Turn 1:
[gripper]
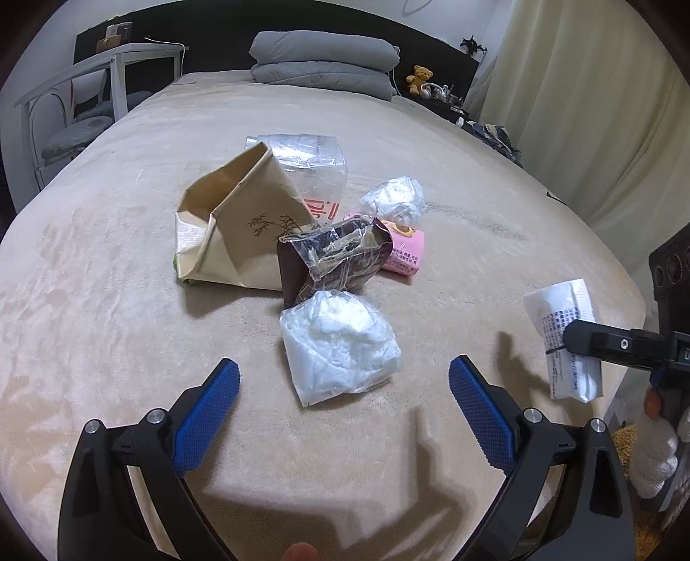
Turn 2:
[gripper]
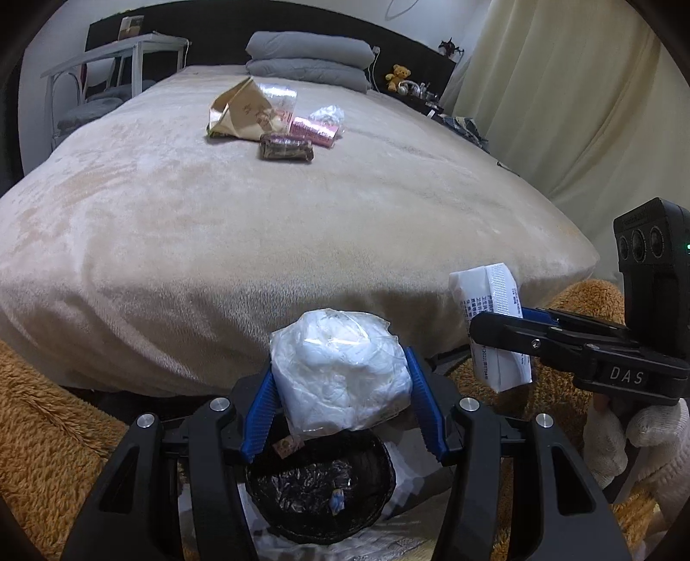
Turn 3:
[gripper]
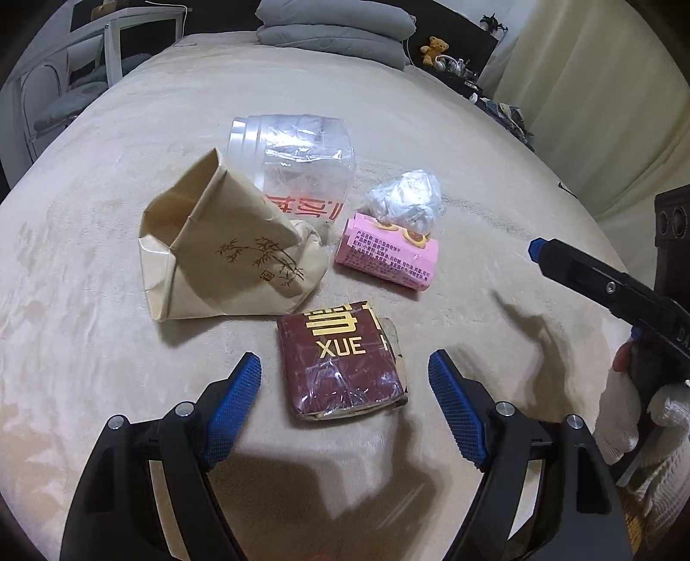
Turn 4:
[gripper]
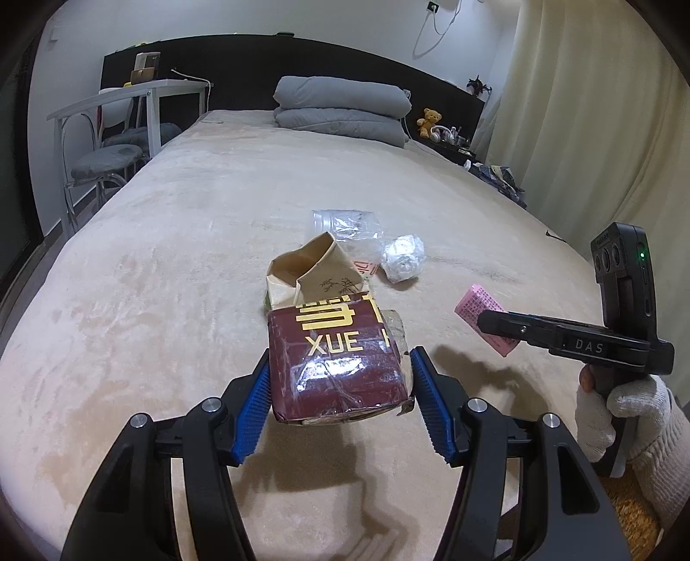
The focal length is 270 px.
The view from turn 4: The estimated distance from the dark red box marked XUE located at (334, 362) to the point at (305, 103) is 130.8 cm.
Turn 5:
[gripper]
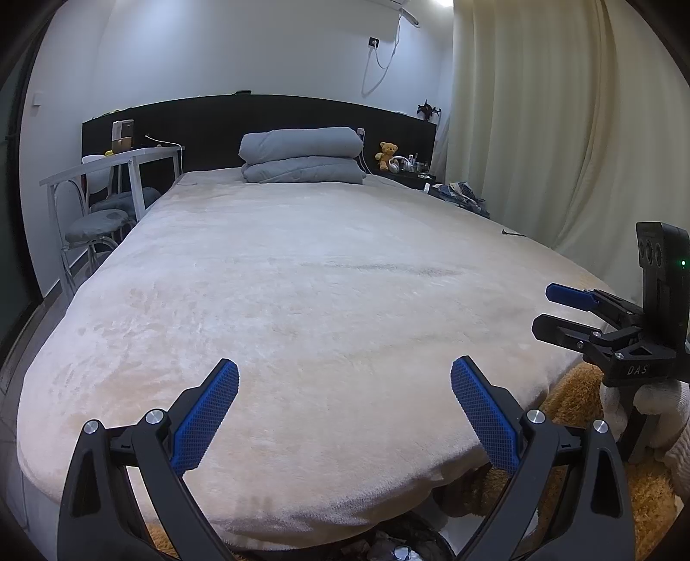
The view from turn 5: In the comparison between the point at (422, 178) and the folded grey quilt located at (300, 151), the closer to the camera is the folded grey quilt located at (300, 151).
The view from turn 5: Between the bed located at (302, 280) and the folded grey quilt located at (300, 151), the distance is 113.7 cm.
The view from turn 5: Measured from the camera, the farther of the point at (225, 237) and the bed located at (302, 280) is the point at (225, 237).
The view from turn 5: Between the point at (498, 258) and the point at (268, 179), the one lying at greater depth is the point at (268, 179).
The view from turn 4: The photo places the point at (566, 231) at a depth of 114.6 cm.
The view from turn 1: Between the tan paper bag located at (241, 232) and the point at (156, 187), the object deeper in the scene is the point at (156, 187).
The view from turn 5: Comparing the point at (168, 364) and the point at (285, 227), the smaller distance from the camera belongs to the point at (168, 364).
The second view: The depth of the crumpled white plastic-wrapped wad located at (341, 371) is 8.5 cm.
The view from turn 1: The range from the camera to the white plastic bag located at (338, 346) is 11.0 cm.
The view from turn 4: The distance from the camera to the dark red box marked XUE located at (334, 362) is 9.5 cm.
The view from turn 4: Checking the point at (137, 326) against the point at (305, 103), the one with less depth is the point at (137, 326).
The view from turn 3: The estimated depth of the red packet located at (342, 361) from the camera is 11.3 cm.
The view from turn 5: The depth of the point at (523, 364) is 31.0 cm.
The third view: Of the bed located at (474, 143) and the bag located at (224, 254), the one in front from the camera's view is the bag.
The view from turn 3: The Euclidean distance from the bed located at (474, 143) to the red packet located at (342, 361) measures 51.8 cm.
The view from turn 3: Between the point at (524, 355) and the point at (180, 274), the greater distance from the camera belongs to the point at (524, 355).
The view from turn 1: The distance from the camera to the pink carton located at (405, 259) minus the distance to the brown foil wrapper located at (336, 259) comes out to 6.2 cm.
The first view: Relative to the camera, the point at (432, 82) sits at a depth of 152.6 cm.
